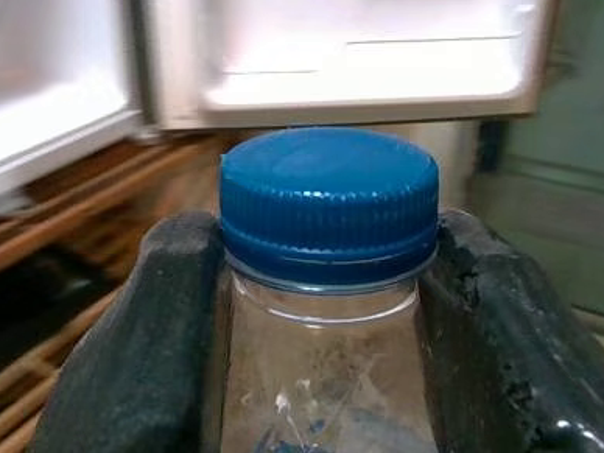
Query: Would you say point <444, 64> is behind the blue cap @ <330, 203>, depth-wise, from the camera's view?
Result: yes
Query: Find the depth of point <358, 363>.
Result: 0.08 m
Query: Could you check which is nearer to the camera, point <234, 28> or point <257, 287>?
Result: point <257, 287>
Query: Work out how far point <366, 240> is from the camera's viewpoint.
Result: 0.07 m
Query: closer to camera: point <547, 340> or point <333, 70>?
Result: point <547, 340>
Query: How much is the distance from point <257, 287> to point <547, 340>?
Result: 0.03 m
